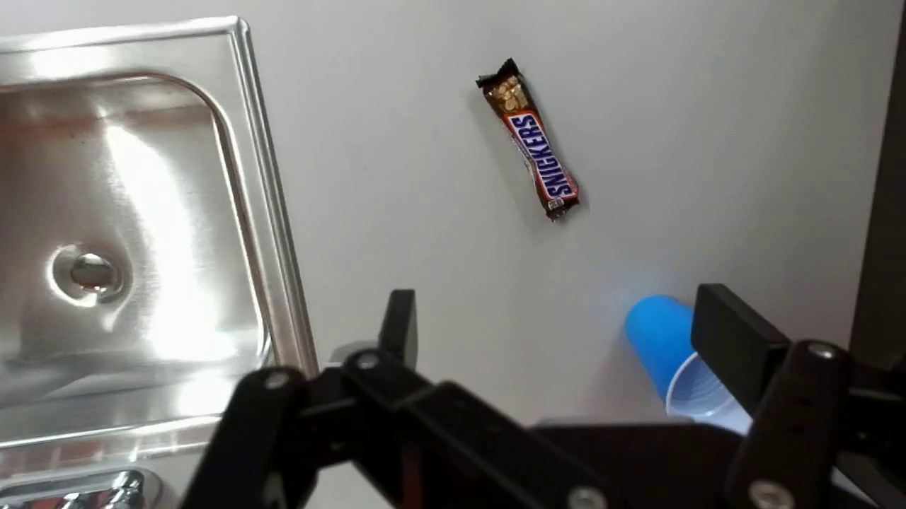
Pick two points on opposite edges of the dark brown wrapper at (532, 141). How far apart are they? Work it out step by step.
Actual span ≈ 12.2 cm
Edge pixels: (496, 73), (569, 209)
Span in the image = √((569 - 496)² + (209 - 73)²) = 154 px
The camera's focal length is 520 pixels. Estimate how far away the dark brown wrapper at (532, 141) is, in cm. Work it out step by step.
Distance from the camera = focal length · actual span / span in the image = 520 · 12.2 / 154 = 41.2 cm
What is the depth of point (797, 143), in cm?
44.8
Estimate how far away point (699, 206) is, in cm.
45.7
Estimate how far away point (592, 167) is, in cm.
43.7
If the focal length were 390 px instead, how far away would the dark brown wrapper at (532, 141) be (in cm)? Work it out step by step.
Distance from the camera = focal length · actual span / span in the image = 390 · 12.2 / 154 = 30.9 cm
